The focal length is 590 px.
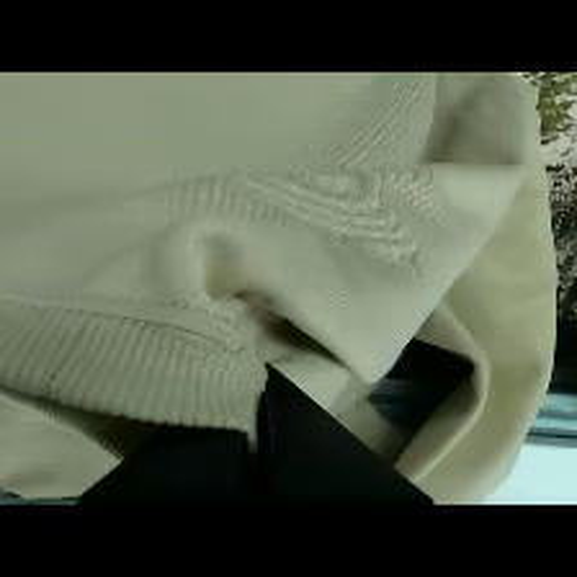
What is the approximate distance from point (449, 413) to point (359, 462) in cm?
27.6

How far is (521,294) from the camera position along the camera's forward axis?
0.42 metres

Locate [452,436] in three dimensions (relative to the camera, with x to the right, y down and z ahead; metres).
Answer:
(0.131, 0.076, 0.385)

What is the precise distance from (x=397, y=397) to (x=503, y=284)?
115mm

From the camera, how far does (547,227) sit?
1.358 feet

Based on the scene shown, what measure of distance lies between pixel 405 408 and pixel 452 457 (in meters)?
0.06

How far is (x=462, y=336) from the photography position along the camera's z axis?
40.2 centimetres

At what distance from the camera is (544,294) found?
0.42 metres

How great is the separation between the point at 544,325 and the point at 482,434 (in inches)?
3.49

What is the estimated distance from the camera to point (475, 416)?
384 millimetres

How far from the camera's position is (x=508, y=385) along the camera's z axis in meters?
0.43

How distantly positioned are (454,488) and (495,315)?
127 mm

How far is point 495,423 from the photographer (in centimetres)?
43.0

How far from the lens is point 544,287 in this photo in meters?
0.42

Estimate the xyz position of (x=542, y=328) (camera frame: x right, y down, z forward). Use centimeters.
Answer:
(20.7, 0.6, 42.1)

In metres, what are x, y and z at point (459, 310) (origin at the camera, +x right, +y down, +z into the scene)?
(0.150, -0.007, 0.425)

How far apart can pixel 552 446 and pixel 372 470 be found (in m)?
0.40

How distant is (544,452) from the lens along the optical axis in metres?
0.48
